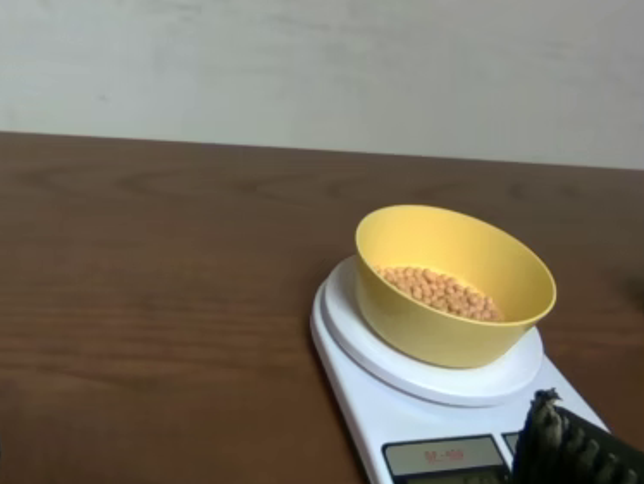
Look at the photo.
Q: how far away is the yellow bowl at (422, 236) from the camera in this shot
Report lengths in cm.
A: 38.4 cm
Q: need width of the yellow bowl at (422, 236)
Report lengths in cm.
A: 11.2 cm
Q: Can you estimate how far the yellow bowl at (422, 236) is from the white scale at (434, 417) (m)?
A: 0.129 m
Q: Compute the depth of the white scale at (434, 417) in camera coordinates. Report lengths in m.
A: 0.302 m
